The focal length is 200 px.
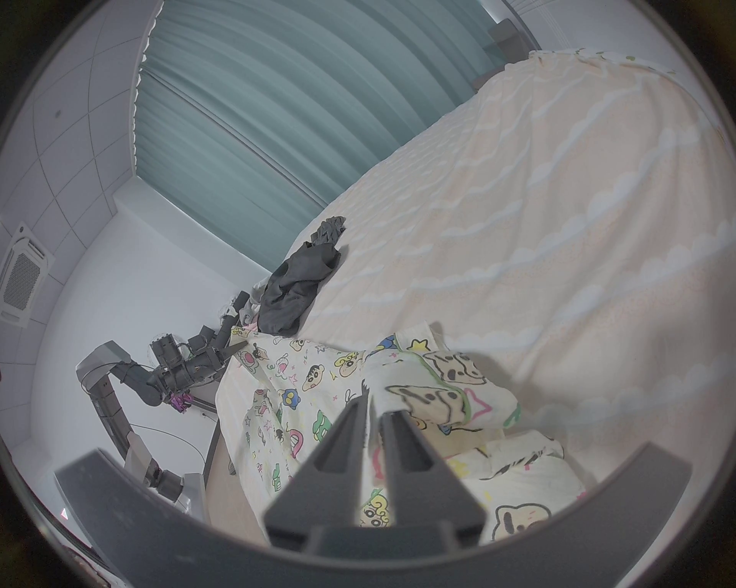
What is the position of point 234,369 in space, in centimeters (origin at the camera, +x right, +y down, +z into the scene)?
(-66.2, 37.6, 83.9)

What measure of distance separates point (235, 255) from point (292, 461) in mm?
2793

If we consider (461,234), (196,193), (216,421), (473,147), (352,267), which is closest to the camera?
(461,234)

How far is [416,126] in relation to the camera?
3.195 feet

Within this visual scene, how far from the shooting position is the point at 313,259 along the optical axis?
1.586 feet

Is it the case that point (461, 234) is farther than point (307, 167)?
No

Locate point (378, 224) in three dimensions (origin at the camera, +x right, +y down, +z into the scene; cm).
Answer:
(2.8, -17.6, 48.4)

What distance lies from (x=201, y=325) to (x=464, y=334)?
2.90 metres

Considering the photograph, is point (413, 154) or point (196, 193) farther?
point (196, 193)

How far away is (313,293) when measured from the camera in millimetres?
524

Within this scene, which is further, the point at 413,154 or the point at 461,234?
the point at 413,154

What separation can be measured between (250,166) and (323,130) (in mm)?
733

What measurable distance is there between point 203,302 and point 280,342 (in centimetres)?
258.3

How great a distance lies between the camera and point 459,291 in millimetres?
198

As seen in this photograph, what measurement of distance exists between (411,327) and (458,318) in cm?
5.6

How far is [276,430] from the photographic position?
0.30 meters

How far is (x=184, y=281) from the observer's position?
191.7 centimetres

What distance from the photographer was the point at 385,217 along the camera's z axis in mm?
479

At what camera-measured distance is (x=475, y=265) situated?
0.20m

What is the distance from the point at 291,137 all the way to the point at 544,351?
1700 millimetres

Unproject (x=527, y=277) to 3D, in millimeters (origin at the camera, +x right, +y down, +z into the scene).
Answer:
(138, -14, 143)

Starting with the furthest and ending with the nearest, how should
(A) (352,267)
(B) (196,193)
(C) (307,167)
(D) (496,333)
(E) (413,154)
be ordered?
1. (B) (196,193)
2. (C) (307,167)
3. (E) (413,154)
4. (A) (352,267)
5. (D) (496,333)

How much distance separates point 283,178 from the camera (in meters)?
1.43
